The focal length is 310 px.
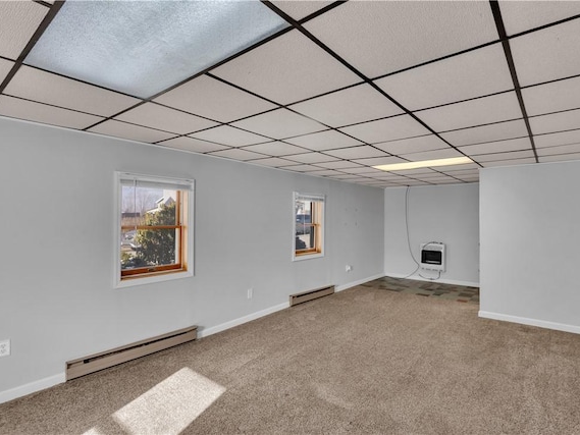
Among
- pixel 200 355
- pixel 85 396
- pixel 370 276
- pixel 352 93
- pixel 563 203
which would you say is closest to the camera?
pixel 352 93

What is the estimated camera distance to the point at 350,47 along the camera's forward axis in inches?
59.2

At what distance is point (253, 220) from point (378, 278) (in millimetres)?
4295

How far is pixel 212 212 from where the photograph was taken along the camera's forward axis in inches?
166

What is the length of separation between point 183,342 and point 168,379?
82 centimetres

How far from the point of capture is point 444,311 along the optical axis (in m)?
5.20

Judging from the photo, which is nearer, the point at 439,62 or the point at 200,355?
the point at 439,62

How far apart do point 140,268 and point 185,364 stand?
1.19 meters

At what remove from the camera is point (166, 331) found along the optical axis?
3742 mm

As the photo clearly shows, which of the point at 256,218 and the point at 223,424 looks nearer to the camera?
the point at 223,424

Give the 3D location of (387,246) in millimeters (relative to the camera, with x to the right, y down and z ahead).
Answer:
(2535, 738, 8064)

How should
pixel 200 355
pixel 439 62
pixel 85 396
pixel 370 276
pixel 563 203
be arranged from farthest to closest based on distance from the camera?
1. pixel 370 276
2. pixel 563 203
3. pixel 200 355
4. pixel 85 396
5. pixel 439 62

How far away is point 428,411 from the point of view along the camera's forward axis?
8.26 ft

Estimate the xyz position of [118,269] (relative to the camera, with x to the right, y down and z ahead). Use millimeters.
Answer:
(-1791, 545, 3329)

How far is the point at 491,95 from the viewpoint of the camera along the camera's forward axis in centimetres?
204

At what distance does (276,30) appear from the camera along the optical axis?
4.56 feet

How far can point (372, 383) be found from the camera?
294 centimetres

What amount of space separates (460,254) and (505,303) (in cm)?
241

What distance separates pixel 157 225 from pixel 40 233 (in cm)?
111

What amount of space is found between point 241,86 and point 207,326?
3.24 metres

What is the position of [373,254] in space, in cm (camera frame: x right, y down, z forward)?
(205, 90, 764)

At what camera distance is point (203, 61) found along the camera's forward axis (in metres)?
1.67
